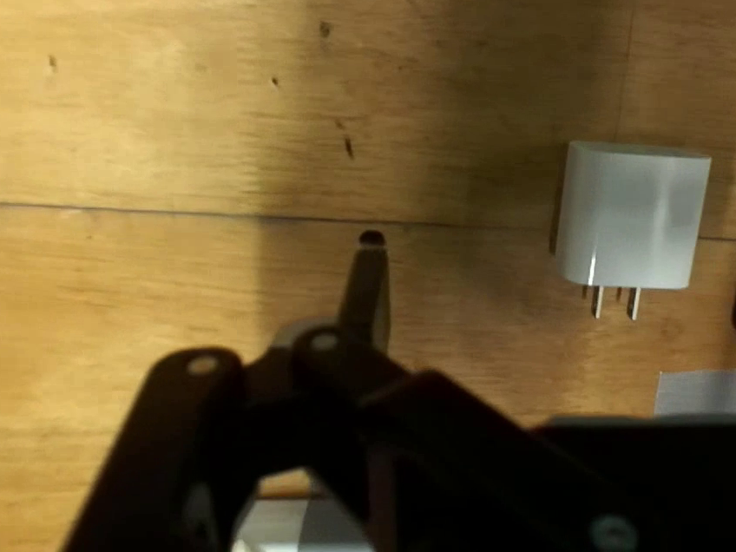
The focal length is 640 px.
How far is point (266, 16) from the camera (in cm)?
19.9
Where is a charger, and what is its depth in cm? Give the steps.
Pixel: (632, 218)
Edges: (615, 288), (639, 145)
Span in the image = √((639 - 615)² + (288 - 145)²) = 145 px
Physical span ≈ 4.6 cm
Distance from the camera = focal length · physical span / span in the image = 640 · 4.6 / 145 = 20.3 cm
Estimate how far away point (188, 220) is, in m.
0.21
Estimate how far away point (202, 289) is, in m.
0.22
